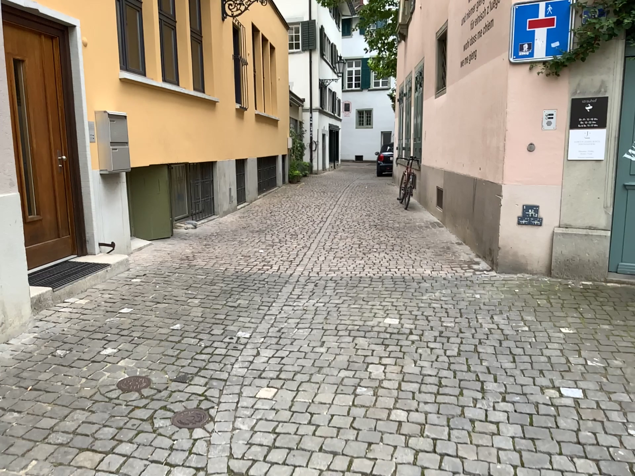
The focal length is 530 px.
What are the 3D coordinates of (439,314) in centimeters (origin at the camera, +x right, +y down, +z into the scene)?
(102, 62, 425)

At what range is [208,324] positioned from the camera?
161 inches

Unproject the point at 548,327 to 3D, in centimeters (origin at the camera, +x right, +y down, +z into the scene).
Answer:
(173, 65, 387)

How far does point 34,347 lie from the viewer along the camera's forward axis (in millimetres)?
3498

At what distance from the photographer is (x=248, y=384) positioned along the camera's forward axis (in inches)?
123

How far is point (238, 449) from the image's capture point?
97.5 inches

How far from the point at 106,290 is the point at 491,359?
3354 millimetres

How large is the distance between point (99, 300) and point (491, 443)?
3387 mm

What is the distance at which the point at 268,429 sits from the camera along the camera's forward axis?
2639 millimetres

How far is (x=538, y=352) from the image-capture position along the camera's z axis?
344cm

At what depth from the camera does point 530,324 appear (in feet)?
12.9

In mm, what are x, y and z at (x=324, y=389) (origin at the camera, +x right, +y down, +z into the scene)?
(73, 869, 3039)

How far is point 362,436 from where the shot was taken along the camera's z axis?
255cm

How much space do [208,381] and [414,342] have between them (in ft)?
4.75

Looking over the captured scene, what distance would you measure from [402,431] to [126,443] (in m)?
1.32

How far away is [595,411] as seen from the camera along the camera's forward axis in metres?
2.72

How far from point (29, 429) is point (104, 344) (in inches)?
42.2
